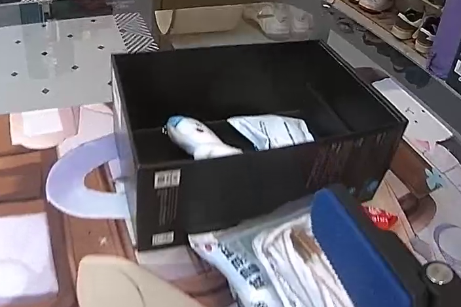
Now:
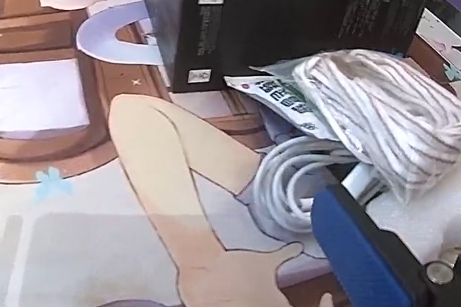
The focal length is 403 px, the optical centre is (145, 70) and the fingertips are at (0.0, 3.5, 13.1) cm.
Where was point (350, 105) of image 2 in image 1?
[300, 289]
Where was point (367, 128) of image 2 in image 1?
out of view
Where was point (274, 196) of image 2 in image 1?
out of view
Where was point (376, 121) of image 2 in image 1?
out of view
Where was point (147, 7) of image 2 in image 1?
[117, 144]
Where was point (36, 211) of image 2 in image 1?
out of view
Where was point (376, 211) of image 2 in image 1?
out of view
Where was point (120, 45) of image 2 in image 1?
[88, 195]
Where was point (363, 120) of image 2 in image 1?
[310, 305]
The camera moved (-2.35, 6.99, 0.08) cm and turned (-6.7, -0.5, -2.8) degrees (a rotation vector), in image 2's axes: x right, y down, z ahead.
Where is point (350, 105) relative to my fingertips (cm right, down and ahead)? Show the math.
In image 1: (300, 289)
Lens distortion: too large to triangulate
Estimated depth: about 16.1 cm
Right of the camera: about 9.1 cm
Down from the camera: about 1.5 cm
Offset = (right, down, depth) - fingertips = (9.1, 1.5, 16.1) - (0.0, 3.5, 13.1) = (9.1, -2.0, 3.0) cm
Between the fingers? no
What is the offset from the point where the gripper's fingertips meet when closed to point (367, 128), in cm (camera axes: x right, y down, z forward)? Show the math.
In image 1: out of view, so can't triangulate
Estimated depth: about 14.8 cm
Right of the camera: about 9.3 cm
Down from the camera: about 2.4 cm
Offset = (right, down, depth) - fingertips = (9.3, 2.4, 14.8) - (0.0, 3.5, 13.1) = (9.3, -1.1, 1.7) cm
Between the fingers? no
